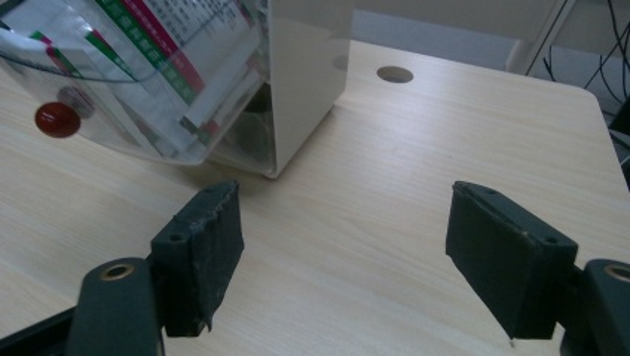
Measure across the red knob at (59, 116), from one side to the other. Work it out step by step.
Actual size ≈ 1.6 cm
Edges: (44, 132), (69, 107)
Apparent size = sqrt((69 - 44)^2 + (132 - 107)^2) = 35 px
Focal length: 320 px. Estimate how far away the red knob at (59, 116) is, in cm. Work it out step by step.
Depth = focal length * actual size / apparent size = 320 * 1.6 / 35 = 14.6 cm
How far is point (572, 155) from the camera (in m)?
0.33
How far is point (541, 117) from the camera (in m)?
0.37
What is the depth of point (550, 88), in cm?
42.3
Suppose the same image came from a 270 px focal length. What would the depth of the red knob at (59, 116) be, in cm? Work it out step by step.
Depth = focal length * actual size / apparent size = 270 * 1.6 / 35 = 12.3 cm
